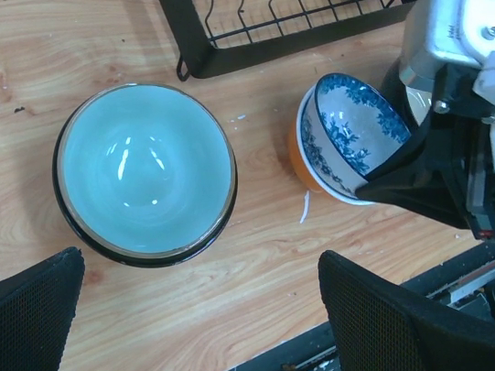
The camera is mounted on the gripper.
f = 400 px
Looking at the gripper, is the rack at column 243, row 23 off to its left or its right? Hmm, right.
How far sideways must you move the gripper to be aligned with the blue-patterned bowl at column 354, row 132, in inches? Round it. Roughly 6 in to the right for the blue-patterned bowl at column 354, row 132.
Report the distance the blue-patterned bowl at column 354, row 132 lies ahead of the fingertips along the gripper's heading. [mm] The blue-patterned bowl at column 354, row 132 is 215 mm ahead.
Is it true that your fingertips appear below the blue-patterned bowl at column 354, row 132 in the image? Yes.
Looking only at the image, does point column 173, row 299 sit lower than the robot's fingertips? Yes.
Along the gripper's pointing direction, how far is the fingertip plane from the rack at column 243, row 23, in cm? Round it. The rack at column 243, row 23 is 31 cm ahead.
